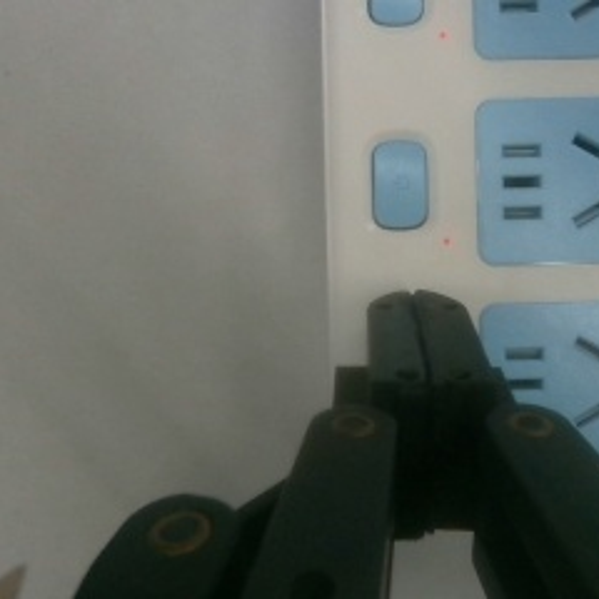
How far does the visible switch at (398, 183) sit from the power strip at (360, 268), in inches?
0.8in
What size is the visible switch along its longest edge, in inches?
0.7in
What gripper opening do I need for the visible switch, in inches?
0.4in
